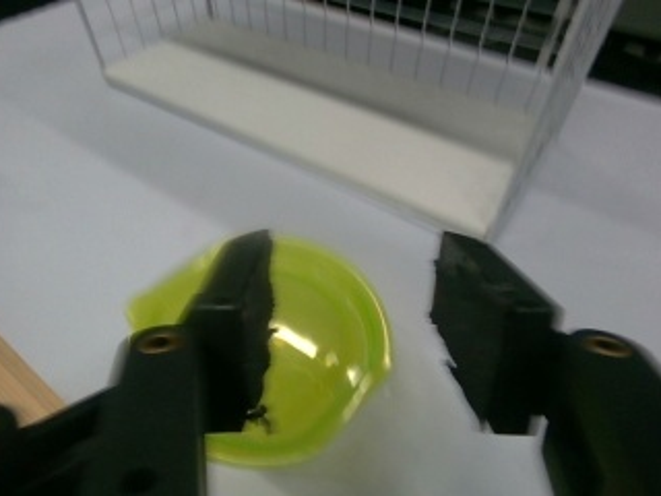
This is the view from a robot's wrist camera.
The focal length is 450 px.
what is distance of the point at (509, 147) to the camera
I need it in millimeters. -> approximately 345 millimeters
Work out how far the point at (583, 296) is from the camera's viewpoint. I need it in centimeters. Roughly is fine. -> approximately 27 centimeters
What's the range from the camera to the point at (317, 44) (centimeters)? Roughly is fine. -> approximately 47 centimeters
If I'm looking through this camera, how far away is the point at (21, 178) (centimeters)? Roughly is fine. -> approximately 34 centimeters
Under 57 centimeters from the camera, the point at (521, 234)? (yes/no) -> yes
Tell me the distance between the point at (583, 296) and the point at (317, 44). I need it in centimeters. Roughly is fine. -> approximately 35 centimeters
